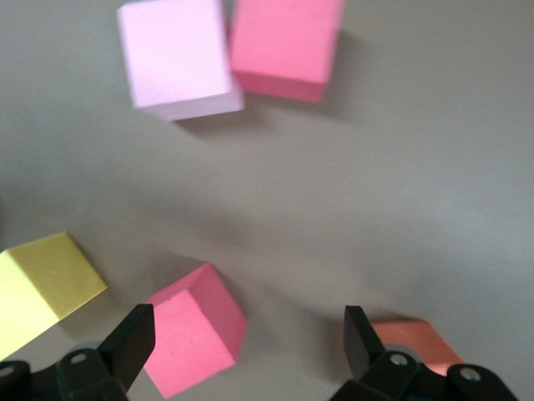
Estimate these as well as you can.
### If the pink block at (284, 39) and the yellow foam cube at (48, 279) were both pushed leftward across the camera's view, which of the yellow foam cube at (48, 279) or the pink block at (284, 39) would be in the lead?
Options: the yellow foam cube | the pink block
the yellow foam cube

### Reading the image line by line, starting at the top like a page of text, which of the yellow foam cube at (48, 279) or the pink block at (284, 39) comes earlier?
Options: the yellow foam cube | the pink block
the pink block

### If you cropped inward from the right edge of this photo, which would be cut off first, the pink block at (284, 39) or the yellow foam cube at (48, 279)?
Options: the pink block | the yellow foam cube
the pink block

